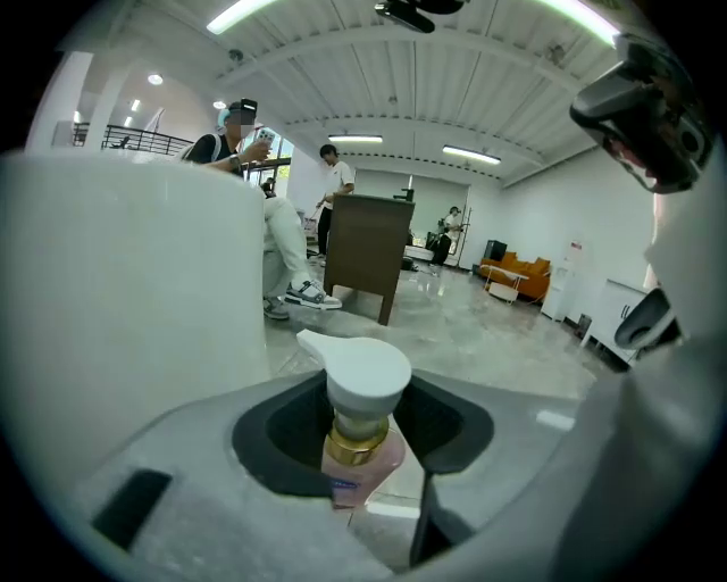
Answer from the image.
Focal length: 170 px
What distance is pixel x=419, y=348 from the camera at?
90 centimetres.

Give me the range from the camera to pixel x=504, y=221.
384 centimetres.

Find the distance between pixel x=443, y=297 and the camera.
188 centimetres.

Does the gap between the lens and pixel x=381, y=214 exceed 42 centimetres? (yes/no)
Yes.

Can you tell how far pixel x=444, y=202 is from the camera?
437 centimetres.

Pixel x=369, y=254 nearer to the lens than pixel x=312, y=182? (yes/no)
Yes.

